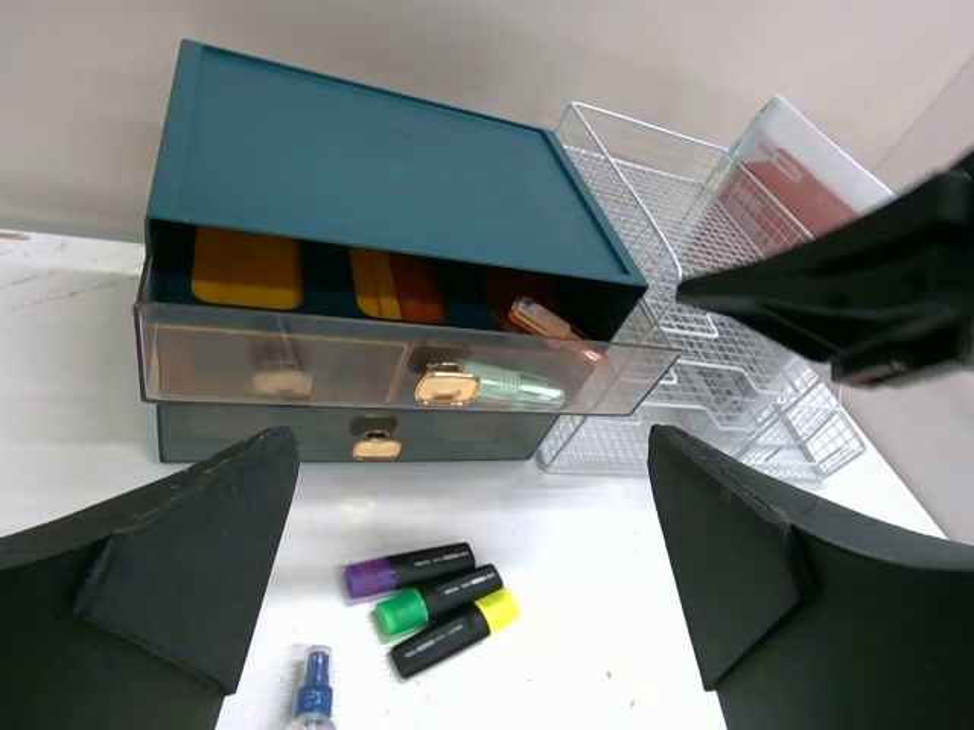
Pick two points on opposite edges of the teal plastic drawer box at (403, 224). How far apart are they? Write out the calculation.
Real size ≈ 30.9 cm
Opposite edges: (403, 96), (405, 456)
Size in pixels = √((405 - 403)² + (456 - 96)²) = 360 px
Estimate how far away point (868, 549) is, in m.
0.07
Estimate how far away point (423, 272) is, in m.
0.48
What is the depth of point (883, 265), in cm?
22.3
